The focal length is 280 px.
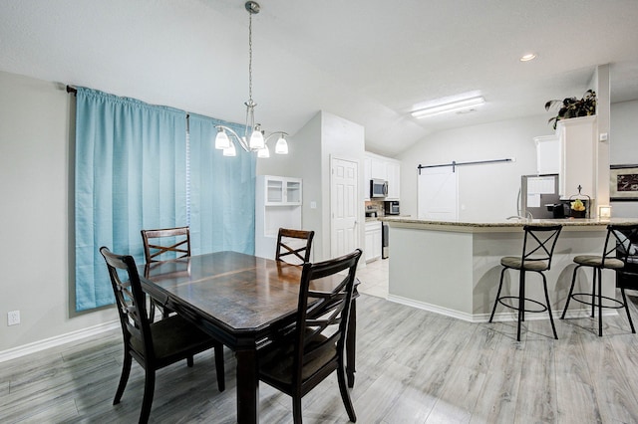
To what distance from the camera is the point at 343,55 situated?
3062 millimetres

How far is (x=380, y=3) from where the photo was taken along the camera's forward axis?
89.1 inches

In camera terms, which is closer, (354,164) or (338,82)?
(338,82)

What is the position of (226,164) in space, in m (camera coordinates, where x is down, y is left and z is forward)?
(-0.65, 1.26, 3.77)

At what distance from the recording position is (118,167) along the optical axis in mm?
2875

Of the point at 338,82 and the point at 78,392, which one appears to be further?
the point at 338,82

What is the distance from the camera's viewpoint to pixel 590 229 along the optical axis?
298cm

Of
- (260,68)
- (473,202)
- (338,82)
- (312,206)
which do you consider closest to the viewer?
(260,68)

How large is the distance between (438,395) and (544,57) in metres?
3.67

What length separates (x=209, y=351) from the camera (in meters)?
2.46

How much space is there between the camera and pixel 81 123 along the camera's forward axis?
104 inches

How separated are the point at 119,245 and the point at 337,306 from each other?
2.56m

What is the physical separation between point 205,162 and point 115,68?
129 cm

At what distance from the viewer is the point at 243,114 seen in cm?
385

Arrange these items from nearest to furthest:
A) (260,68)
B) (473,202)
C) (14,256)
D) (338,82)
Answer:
1. (14,256)
2. (260,68)
3. (338,82)
4. (473,202)

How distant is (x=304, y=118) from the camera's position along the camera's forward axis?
4.36 metres

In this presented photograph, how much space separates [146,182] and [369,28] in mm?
2800

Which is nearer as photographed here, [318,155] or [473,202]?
[318,155]

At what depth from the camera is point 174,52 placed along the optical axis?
8.61 feet

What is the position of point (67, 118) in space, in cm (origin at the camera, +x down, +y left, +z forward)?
(-89, 240, 263)

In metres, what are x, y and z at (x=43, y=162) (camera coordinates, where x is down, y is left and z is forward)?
(-0.45, 2.51, 2.51)

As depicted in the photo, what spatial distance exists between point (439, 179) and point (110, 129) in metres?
6.21

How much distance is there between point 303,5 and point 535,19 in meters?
2.08
